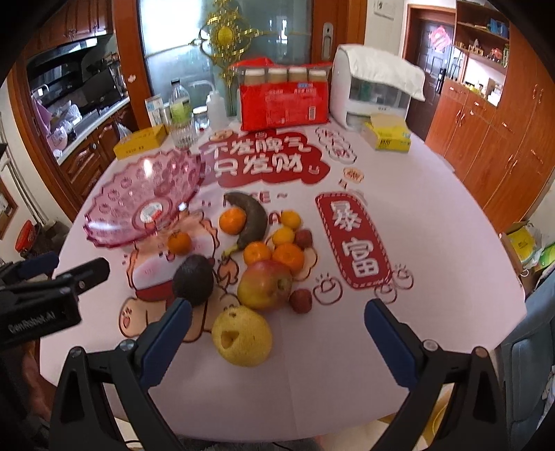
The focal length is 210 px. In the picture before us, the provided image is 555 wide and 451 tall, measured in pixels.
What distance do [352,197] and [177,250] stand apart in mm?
341

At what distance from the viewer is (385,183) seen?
44.2cm

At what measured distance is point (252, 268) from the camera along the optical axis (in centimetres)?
25.1

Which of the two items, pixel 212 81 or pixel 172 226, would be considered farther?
pixel 212 81

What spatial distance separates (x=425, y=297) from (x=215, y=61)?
2.902ft

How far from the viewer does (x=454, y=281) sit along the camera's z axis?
287 millimetres

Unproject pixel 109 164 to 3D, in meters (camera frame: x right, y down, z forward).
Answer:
(-1.389, -0.607, 1.252)

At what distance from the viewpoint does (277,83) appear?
479 millimetres

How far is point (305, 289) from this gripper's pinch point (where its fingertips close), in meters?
0.14

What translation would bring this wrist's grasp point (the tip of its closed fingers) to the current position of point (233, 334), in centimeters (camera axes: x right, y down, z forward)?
(-4.9, 6.6, 8.0)

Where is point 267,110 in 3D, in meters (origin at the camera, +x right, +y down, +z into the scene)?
(-0.030, -0.371, 0.534)

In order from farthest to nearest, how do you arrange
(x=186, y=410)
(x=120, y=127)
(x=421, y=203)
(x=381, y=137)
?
(x=120, y=127) → (x=381, y=137) → (x=421, y=203) → (x=186, y=410)

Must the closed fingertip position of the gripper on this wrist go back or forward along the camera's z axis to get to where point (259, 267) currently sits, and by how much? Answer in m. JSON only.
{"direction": "forward", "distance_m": 0.118}

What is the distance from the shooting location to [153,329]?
7.6 cm

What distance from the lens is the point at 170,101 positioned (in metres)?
0.53

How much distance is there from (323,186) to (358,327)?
285 mm

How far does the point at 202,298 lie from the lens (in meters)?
0.25

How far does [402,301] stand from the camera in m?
0.27

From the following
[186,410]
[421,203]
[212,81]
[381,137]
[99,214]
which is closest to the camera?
[186,410]

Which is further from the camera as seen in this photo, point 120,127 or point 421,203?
point 120,127

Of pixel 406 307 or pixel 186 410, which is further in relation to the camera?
pixel 406 307

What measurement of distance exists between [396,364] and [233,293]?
24.8cm

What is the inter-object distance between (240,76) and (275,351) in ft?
2.08

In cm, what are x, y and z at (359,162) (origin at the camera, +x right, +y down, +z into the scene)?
(20.7, -19.4, 49.0)

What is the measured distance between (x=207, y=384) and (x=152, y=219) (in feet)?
1.04

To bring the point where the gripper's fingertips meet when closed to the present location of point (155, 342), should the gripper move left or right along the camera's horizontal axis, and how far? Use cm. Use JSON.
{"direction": "left", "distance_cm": 5.2}

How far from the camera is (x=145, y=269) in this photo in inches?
12.12
